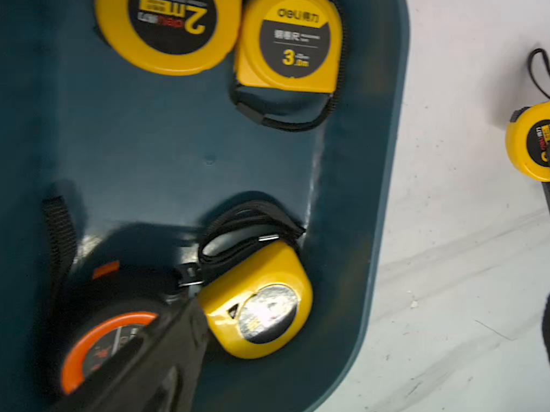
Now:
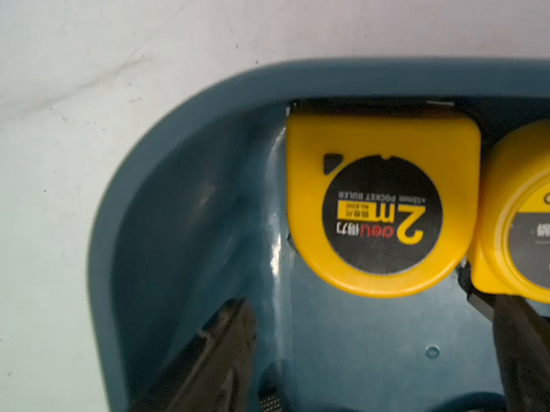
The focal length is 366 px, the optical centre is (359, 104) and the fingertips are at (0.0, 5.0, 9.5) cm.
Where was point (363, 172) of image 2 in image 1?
out of view
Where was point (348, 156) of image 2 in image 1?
out of view
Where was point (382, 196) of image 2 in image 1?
out of view
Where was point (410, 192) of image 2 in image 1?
out of view
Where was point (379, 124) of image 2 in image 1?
out of view
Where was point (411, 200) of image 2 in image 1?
[196, 3]
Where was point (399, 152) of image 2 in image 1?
out of view
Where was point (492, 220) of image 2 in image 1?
[249, 26]
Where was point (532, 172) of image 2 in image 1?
out of view
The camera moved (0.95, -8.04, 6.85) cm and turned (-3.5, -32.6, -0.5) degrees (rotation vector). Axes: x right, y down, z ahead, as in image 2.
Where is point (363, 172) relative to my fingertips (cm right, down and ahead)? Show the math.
Match in image 1: out of view, so can't triangulate
Depth ≈ 10.3 cm
Right of the camera = (x - centre x) * depth / focal length = (363 - 359) * 10.3 / 366 = 0.1 cm
Down from the camera = (y - centre y) * depth / focal length = (172 - 104) * 10.3 / 366 = 1.9 cm
From the fingertips = (right, down, depth) - fingertips = (0.1, 1.9, 10.3) - (0.0, 5.0, 9.5) = (0.1, -3.1, 0.8) cm
Between the fingers? no
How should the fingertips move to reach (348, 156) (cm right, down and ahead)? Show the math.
Match in image 1: out of view, so can't triangulate
Depth ≈ 10.3 cm
Right of the camera = (x - centre x) * depth / focal length = (348 - 359) * 10.3 / 366 = -0.3 cm
Down from the camera = (y - centre y) * depth / focal length = (156 - 104) * 10.3 / 366 = 1.5 cm
From the fingertips = (right, down, depth) - fingertips = (-0.3, 1.5, 10.3) - (0.0, 5.0, 9.5) = (-0.3, -3.5, 0.8) cm
Between the fingers? no
